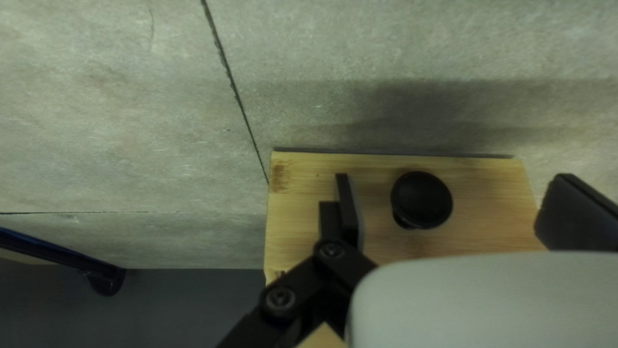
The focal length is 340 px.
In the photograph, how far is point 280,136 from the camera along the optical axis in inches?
7.81

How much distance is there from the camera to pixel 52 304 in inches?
24.25

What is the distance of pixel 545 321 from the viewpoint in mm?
65

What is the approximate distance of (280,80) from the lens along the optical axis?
6.09 inches

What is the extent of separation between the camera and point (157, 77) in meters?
0.153

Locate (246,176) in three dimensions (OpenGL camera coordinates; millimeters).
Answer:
(-45, -2, -247)

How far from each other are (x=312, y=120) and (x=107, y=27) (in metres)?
0.098

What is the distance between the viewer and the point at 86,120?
186 millimetres

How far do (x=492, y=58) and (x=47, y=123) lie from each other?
22.7 centimetres

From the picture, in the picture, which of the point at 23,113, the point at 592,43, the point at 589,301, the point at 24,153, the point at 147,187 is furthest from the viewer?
the point at 147,187

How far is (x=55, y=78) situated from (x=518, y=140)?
0.241m

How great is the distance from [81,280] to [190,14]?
674 millimetres

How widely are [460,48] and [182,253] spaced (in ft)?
1.512

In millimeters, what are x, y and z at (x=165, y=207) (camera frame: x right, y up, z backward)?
(-130, -30, -311)

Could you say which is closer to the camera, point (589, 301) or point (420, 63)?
point (589, 301)

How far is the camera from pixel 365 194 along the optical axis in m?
0.205

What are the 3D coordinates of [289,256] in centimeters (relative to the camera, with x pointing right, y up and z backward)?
(-1.1, -4.5, -19.0)

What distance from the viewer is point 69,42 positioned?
0.136m

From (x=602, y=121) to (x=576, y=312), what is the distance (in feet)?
0.533

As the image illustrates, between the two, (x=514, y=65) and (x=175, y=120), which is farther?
(x=175, y=120)

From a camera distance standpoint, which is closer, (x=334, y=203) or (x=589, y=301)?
(x=589, y=301)

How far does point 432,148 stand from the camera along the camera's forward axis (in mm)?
210

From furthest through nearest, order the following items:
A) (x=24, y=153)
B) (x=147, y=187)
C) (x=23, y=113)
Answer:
(x=147, y=187), (x=24, y=153), (x=23, y=113)
